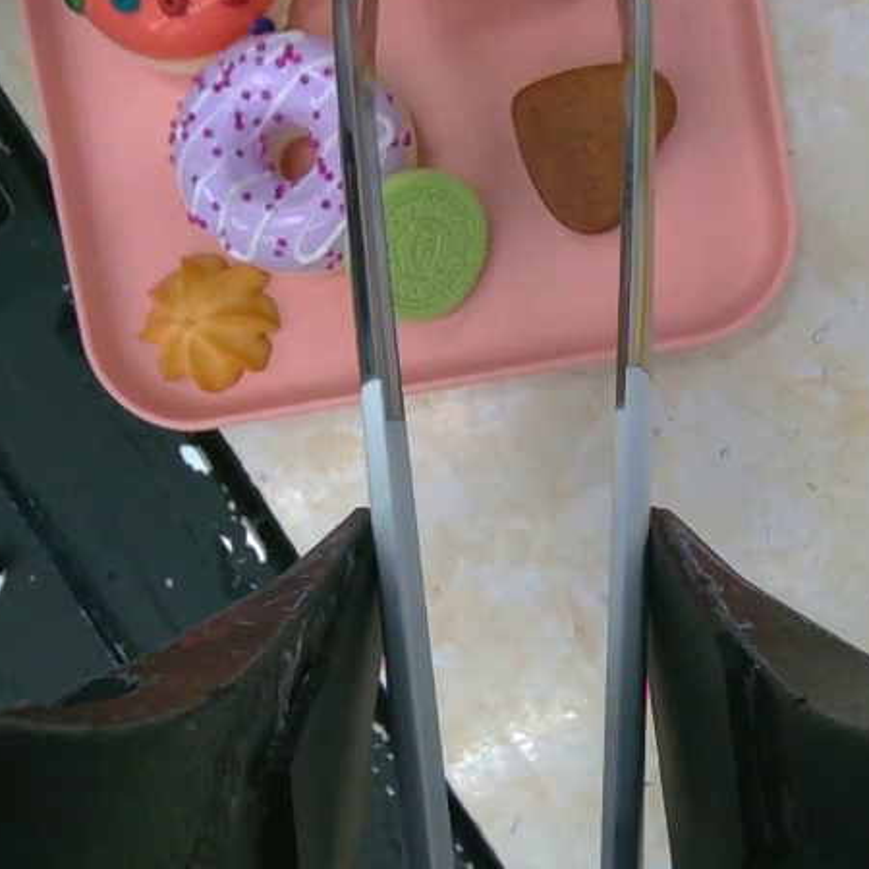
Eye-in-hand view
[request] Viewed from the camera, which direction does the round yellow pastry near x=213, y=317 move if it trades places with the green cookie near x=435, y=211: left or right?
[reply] right
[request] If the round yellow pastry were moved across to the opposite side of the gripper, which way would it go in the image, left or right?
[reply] right
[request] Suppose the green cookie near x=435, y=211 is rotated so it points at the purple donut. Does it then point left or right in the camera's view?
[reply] left
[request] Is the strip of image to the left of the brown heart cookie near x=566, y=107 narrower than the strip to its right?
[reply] no
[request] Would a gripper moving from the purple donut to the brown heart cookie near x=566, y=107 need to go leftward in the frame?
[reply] no
